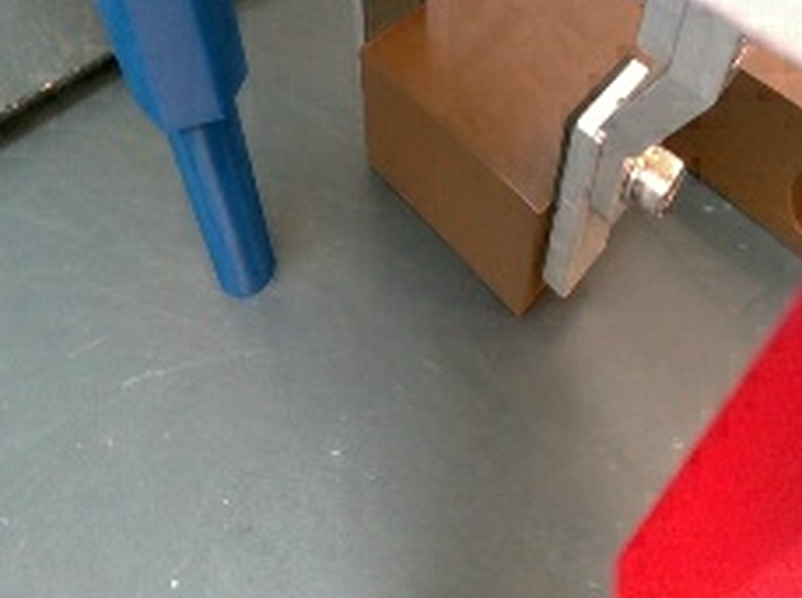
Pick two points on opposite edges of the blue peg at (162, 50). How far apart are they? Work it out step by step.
True size ≈ 2.2 cm
Edges: (120, 67), (237, 21)
Size in pixels = √((237 - 120)² + (67 - 21)²) = 126 px
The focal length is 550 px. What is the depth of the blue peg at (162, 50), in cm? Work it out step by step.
Distance from the camera = focal length · true size / size in pixels = 550 · 2.2 / 126 = 9.6 cm
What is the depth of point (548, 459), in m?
0.123
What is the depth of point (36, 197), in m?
0.155
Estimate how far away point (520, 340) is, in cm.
13.8
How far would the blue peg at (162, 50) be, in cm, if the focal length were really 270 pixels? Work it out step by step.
Distance from the camera = focal length · true size / size in pixels = 270 · 2.2 / 126 = 4.7 cm
